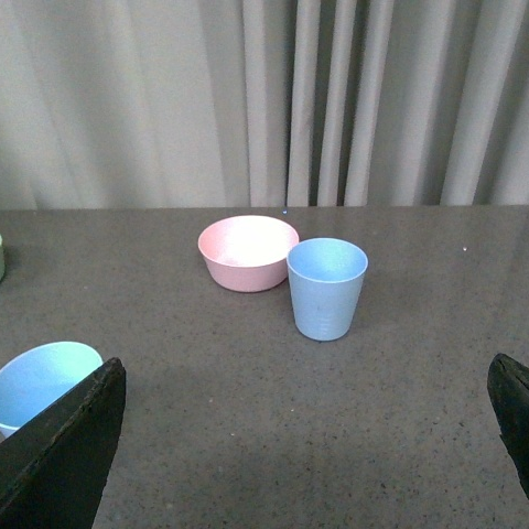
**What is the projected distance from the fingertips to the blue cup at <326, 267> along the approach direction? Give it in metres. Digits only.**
0.324

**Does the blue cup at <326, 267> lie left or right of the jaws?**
right

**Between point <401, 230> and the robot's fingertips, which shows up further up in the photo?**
point <401, 230>

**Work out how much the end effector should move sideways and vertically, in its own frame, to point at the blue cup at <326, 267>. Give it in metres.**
right: 0.051, down: 0.158

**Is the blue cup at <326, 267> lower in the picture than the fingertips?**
no

